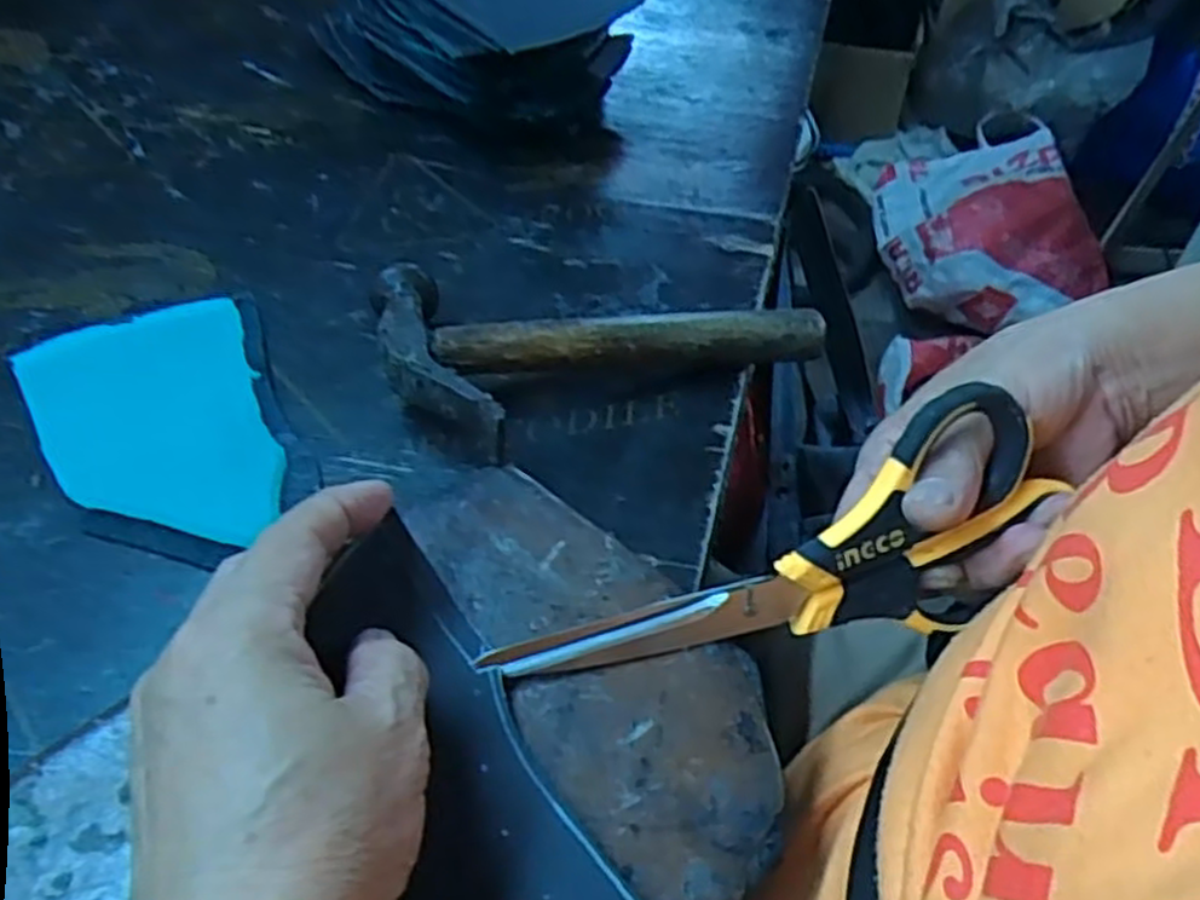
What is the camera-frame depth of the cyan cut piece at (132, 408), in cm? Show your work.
Opposite edges: (167, 307), (244, 547)
Physical size across the line of sight ≈ 9.9 cm
Size in pixels = sqrt((244 - 167)^2 + (547 - 307)^2) = 252 px
Focal length ≈ 910 px
Depth = focal length * physical size / size in pixels = 910 * 9.9 / 252 = 35.8 cm
